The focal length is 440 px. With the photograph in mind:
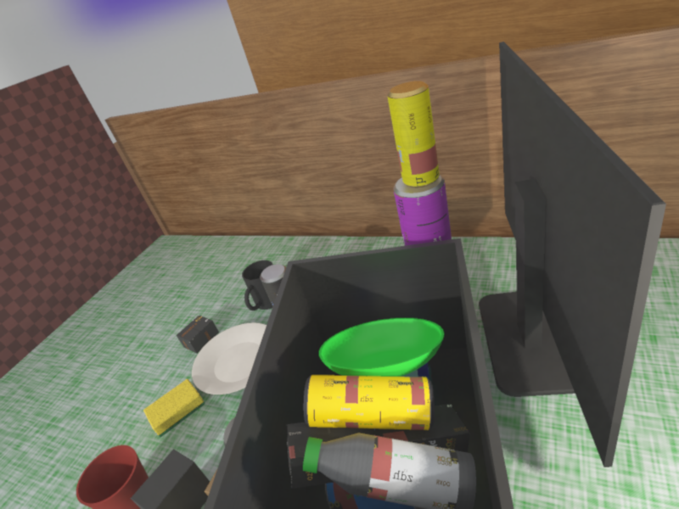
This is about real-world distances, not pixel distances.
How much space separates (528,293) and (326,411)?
353mm

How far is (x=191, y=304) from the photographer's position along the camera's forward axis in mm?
1035

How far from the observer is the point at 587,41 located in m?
0.722

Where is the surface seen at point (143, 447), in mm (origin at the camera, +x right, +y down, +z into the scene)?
(-329, 324, 731)

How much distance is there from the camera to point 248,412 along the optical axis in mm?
469

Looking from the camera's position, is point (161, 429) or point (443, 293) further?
point (161, 429)

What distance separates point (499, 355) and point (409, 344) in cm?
19.9

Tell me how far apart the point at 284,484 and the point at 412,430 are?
186 millimetres

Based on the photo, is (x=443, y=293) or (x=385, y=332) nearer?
(x=385, y=332)

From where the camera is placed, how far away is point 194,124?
3.657 ft

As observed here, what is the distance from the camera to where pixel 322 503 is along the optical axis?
58.1 cm

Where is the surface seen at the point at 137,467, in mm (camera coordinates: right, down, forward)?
(-285, 302, 617)

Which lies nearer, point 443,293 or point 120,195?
point 443,293

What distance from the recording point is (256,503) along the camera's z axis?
1.513 ft

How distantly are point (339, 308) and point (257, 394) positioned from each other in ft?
0.804

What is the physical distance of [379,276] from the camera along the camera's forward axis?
0.661 meters

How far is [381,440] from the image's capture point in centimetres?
41.2
